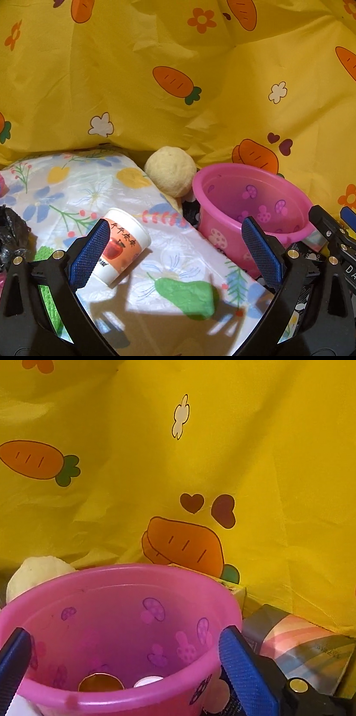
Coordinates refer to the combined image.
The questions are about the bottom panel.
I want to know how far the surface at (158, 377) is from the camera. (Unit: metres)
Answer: 0.394
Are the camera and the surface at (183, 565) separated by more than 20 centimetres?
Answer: Yes
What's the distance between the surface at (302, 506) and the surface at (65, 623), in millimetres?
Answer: 333
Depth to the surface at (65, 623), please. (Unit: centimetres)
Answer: 30.7
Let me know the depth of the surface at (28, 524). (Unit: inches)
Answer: 18.8
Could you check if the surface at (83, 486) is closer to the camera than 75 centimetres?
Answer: Yes
